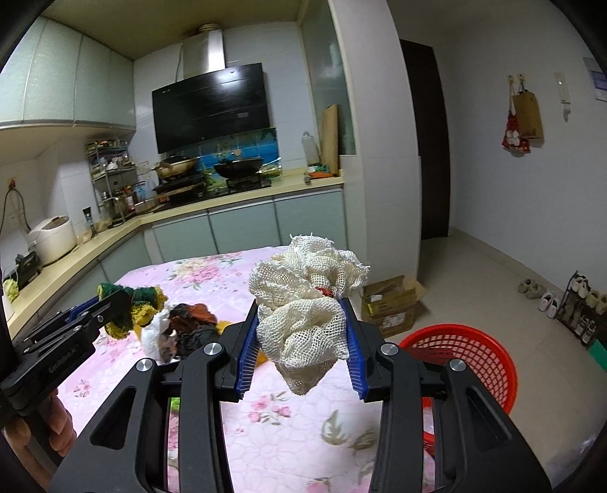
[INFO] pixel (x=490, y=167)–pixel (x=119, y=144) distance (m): 2.944
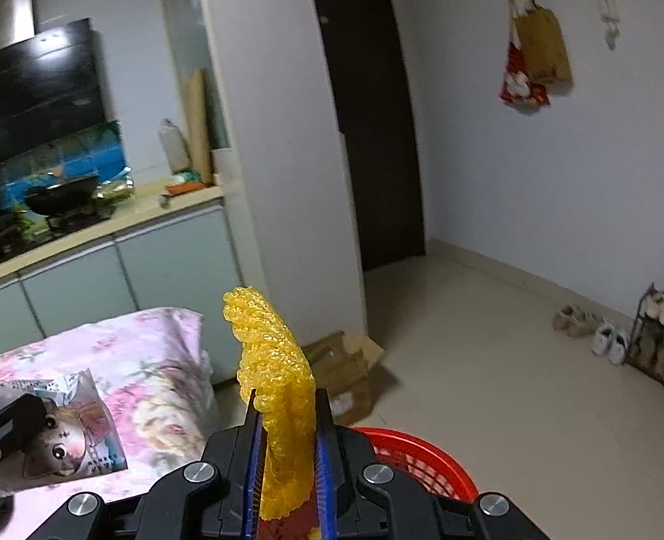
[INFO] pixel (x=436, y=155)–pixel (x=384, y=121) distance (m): 0.375
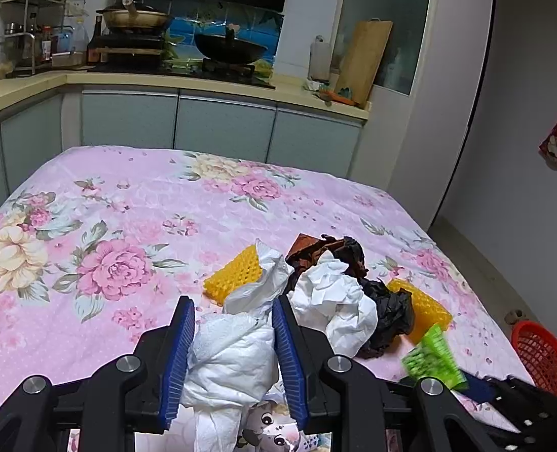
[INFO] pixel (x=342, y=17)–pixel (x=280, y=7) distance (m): 0.362
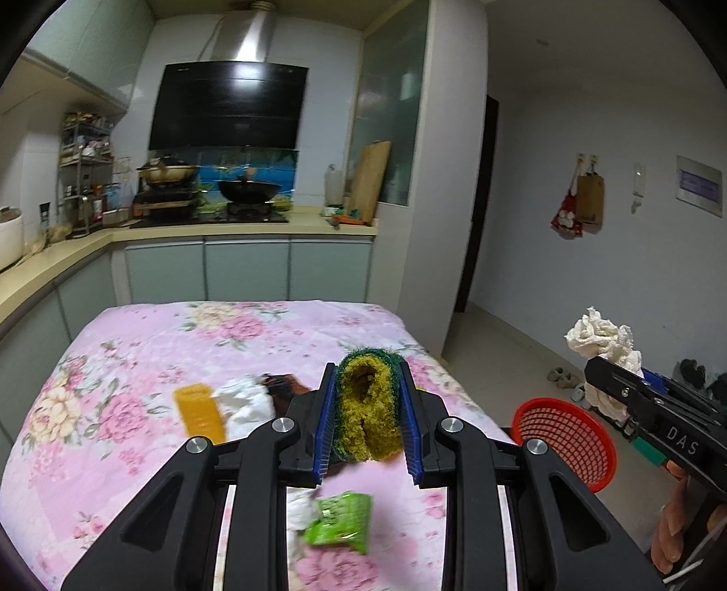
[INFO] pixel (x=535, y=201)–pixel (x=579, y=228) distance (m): 0.447
